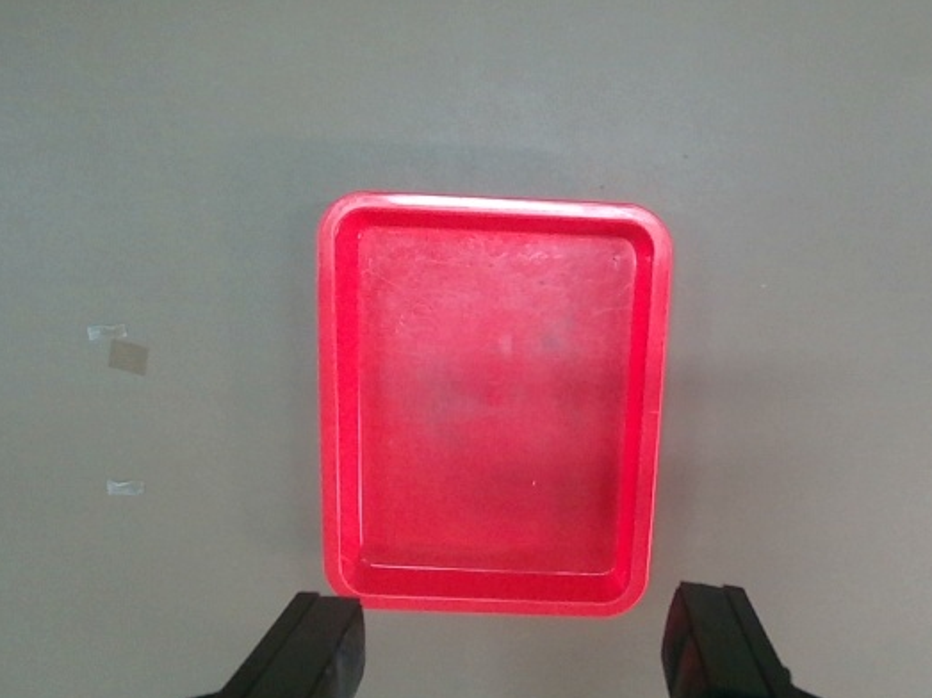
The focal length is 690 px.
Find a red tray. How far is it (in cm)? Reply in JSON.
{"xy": [494, 328], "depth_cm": 55.1}
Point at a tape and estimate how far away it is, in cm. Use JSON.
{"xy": [118, 488], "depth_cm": 57.5}
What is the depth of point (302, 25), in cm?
51.0
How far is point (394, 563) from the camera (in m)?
0.59
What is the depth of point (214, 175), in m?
0.53
